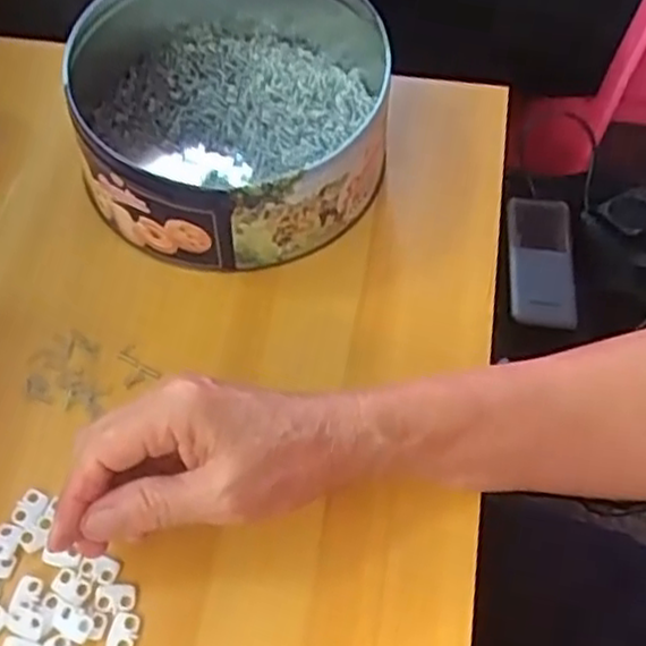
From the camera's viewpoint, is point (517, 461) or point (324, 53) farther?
point (324, 53)

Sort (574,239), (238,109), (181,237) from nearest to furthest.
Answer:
1. (181,237)
2. (238,109)
3. (574,239)

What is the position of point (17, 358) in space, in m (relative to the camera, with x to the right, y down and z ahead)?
(-0.166, 0.019, 0.425)

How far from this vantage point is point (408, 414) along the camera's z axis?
0.357m

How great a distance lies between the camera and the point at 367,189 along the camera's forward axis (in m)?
0.474

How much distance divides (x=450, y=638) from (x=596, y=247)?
402mm

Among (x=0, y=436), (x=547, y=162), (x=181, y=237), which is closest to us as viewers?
(x=0, y=436)

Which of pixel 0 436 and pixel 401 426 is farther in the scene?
pixel 0 436

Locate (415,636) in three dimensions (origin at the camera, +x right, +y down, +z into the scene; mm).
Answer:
(41, 139, 355)

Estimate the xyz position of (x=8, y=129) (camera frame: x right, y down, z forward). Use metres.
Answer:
(-0.206, -0.126, 0.516)

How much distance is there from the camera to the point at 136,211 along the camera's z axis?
437 mm

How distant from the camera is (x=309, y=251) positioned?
1.517ft

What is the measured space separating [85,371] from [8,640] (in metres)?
0.140

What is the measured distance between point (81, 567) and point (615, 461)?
25.1 centimetres

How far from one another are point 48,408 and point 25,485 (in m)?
0.042

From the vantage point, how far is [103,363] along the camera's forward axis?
0.423 metres

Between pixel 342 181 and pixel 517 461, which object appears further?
pixel 342 181

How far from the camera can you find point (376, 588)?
0.360 metres

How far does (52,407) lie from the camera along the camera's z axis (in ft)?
1.347

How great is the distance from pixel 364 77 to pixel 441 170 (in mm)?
80

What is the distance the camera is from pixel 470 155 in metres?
0.547

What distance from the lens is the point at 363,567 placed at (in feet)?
1.187

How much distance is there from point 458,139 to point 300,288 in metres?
0.174
